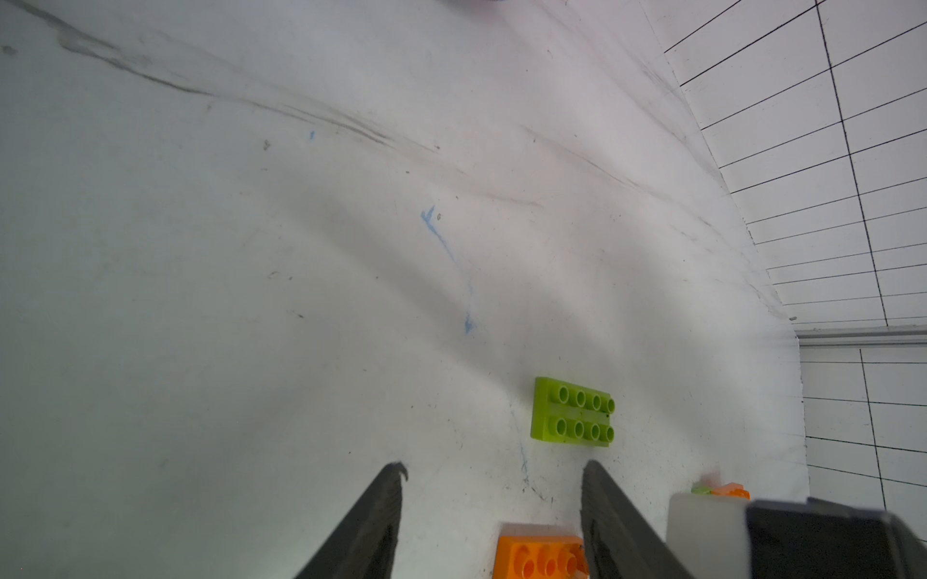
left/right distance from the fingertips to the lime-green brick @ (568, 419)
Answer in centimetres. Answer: right: 5.4 centimetres
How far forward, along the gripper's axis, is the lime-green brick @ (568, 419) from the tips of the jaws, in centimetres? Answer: 7.4 centimetres
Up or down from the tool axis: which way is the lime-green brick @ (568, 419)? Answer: down
